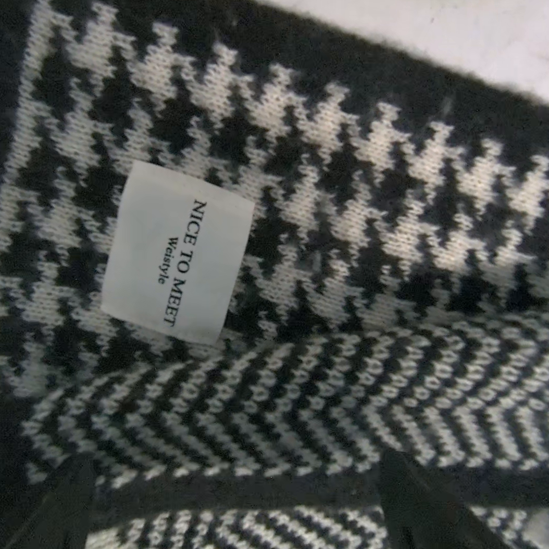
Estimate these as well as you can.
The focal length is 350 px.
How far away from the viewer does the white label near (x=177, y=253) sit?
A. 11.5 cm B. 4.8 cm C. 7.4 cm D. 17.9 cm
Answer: A.
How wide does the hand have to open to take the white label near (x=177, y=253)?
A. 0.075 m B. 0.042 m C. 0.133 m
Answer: B.
